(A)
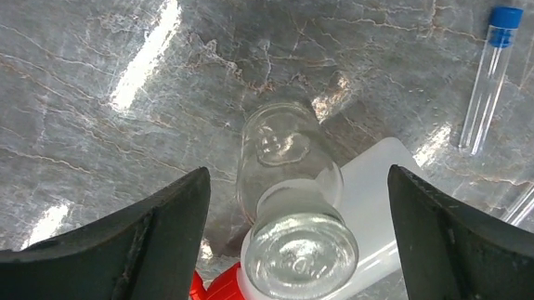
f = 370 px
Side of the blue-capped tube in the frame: right.
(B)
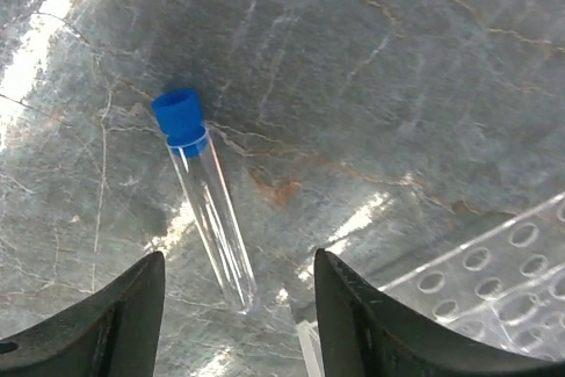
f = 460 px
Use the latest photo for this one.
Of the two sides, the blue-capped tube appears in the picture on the left.
